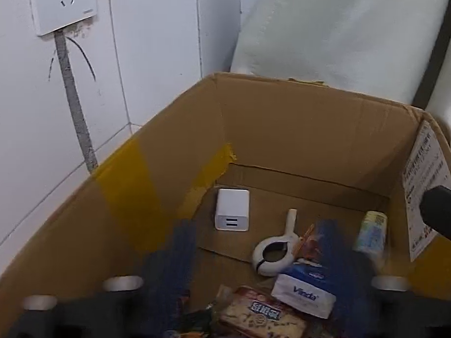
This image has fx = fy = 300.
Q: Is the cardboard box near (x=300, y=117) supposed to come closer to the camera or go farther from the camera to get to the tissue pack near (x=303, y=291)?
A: Closer.
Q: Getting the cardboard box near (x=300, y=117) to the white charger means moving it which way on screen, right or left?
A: Left.
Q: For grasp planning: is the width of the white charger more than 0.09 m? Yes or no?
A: No.
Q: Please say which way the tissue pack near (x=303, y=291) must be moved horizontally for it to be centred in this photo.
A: Left.
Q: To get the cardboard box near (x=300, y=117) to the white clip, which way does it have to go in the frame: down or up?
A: Down.
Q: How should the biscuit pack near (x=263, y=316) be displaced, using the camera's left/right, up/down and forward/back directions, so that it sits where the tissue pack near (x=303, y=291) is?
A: 0.032 m to the right, then 0.023 m up, then 0.001 m forward.
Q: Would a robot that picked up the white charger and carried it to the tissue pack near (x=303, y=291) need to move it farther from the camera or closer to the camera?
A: Closer.
